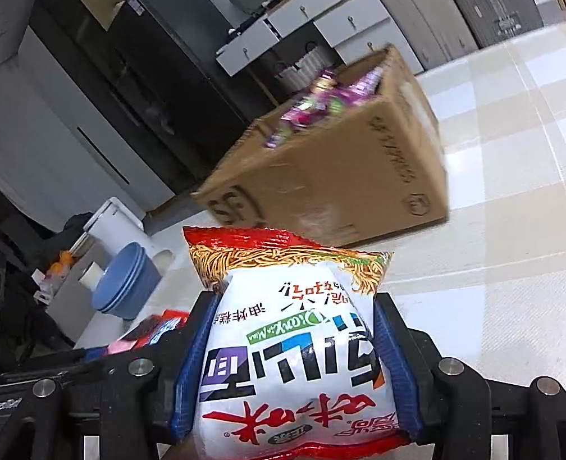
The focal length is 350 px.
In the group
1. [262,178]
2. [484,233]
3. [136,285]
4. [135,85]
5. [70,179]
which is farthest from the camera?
[70,179]

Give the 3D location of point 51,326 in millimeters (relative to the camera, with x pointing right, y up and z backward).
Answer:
(-922, -391, -1112)

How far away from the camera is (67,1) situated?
206.1 centimetres

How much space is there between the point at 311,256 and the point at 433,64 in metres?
1.803

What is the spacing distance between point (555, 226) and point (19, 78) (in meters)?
4.571

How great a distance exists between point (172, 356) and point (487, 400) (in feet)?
0.253

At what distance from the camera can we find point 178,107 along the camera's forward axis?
2.439 meters

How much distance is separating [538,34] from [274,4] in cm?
175.5

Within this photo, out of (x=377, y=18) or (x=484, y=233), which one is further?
(x=377, y=18)

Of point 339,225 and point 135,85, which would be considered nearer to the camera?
point 339,225

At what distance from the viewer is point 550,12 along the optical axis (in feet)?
4.032

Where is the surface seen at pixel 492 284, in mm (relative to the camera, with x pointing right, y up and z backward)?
(136, -37, -194)

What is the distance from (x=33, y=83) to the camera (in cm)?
298.4

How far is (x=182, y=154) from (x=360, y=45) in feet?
6.017

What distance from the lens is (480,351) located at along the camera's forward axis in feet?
0.560

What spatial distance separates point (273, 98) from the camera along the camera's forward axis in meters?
2.196

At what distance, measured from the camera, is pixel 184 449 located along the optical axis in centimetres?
7.4

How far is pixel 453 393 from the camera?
0.217 feet

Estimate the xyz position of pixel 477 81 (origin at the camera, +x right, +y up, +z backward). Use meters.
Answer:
(0.246, 0.186, -0.359)

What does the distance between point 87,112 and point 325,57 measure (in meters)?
2.576

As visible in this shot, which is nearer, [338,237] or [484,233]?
[484,233]

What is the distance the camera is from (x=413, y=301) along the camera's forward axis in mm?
230

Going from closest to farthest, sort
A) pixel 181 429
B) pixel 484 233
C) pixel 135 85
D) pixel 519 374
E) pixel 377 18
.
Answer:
pixel 181 429 < pixel 519 374 < pixel 484 233 < pixel 377 18 < pixel 135 85
